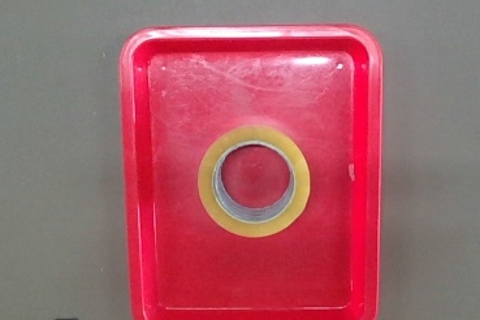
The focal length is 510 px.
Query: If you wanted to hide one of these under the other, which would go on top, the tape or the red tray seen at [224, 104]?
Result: the red tray
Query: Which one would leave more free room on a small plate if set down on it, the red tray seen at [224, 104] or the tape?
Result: the tape
